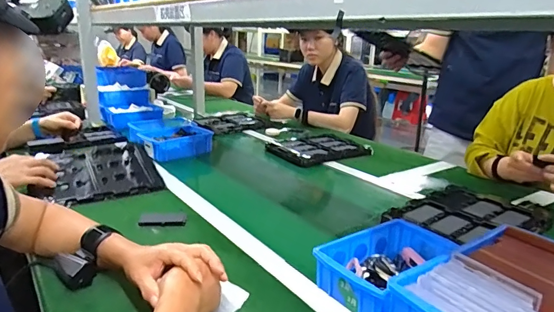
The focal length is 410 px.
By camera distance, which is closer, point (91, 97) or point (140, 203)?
point (140, 203)

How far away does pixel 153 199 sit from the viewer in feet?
2.918

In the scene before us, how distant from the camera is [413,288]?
482mm

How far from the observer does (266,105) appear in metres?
1.633

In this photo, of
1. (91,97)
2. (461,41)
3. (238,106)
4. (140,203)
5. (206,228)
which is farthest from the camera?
(238,106)

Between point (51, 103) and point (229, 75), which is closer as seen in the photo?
point (51, 103)

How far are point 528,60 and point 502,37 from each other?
5.55 inches

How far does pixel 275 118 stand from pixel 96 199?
87.7 centimetres

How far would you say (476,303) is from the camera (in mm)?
456

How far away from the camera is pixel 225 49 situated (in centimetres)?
251.0

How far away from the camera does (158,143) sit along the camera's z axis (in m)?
1.176

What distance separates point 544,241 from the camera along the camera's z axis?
574mm

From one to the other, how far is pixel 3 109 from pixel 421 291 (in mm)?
497

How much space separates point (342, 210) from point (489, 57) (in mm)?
895

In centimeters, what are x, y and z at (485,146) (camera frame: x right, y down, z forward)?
(58.7, -2.6, 114.6)

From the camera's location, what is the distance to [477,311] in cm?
44.5

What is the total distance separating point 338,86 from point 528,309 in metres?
1.352

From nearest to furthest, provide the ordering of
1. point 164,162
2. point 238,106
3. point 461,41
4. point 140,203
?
1. point 140,203
2. point 164,162
3. point 461,41
4. point 238,106

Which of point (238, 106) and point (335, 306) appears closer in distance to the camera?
point (335, 306)

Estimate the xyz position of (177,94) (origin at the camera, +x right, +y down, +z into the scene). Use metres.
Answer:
(-0.593, -0.366, 2.415)

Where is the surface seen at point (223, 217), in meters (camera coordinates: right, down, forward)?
(-0.112, 0.128, 0.847)

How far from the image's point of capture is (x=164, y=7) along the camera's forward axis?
0.927 metres

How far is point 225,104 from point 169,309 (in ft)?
6.270
